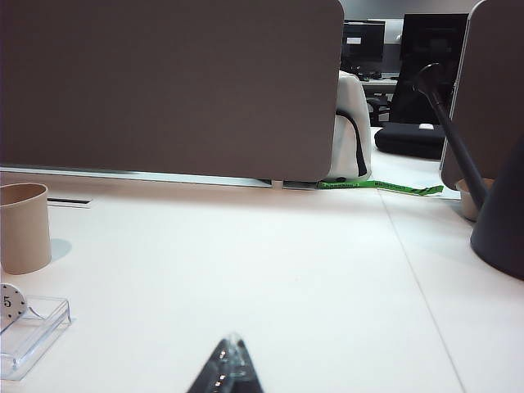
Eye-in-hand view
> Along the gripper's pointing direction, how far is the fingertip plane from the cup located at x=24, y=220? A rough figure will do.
28 cm
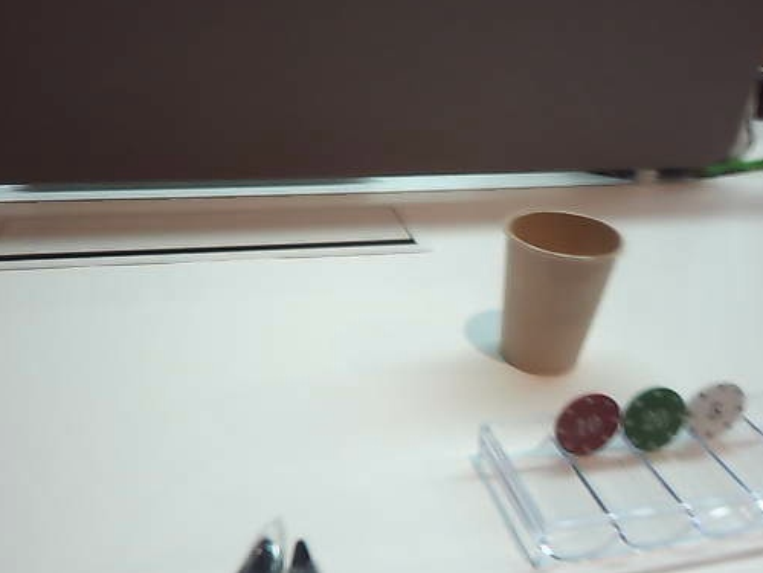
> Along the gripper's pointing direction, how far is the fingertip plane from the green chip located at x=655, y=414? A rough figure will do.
24 cm
